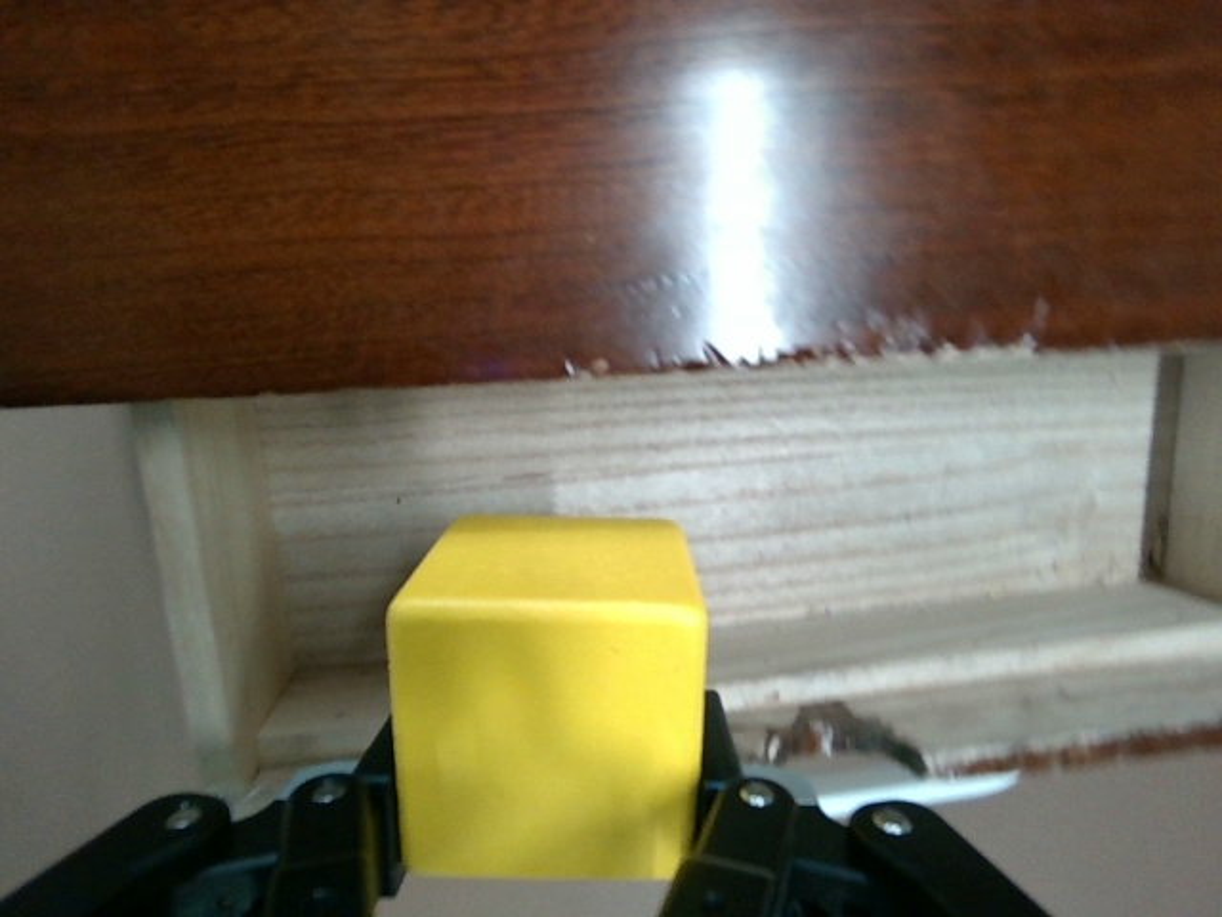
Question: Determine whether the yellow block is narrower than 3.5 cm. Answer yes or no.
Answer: no

